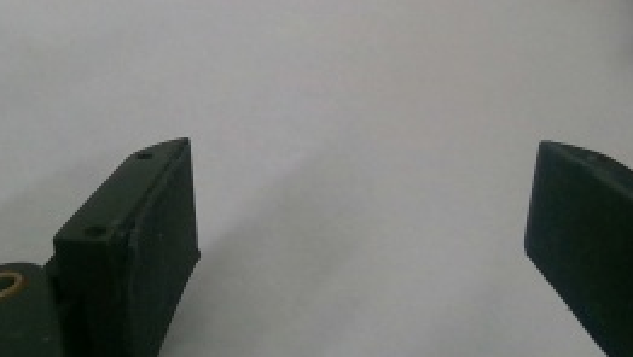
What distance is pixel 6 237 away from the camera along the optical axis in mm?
117

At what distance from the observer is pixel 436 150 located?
18.4 cm

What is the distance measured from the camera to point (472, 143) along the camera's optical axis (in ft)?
0.633

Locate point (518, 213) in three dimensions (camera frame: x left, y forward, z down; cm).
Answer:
(-7.0, 18.3, 1.2)

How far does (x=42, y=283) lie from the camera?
0.066 m

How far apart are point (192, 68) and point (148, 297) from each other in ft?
0.332

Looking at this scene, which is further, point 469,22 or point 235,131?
point 469,22

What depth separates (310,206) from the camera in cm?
15.2

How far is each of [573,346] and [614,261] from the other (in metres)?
0.102

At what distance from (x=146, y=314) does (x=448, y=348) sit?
9.8 centimetres

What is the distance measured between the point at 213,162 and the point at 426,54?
0.346ft

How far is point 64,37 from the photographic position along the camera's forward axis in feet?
0.492

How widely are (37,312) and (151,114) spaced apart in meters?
0.095

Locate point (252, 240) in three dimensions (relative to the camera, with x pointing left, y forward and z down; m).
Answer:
(0.017, 0.140, 0.016)

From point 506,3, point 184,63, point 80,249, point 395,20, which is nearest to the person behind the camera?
point 80,249

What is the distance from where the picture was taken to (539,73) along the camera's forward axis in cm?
23.3

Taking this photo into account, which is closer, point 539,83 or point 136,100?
point 136,100

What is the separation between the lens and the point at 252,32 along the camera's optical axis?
179 mm

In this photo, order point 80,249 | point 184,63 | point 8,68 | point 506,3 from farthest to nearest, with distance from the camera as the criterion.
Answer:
1. point 506,3
2. point 184,63
3. point 8,68
4. point 80,249

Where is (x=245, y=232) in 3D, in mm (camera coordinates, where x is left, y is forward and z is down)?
(19, 140, 14)

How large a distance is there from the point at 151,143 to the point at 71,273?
0.081 m

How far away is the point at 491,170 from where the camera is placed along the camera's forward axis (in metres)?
0.189

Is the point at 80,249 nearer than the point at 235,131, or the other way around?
the point at 80,249
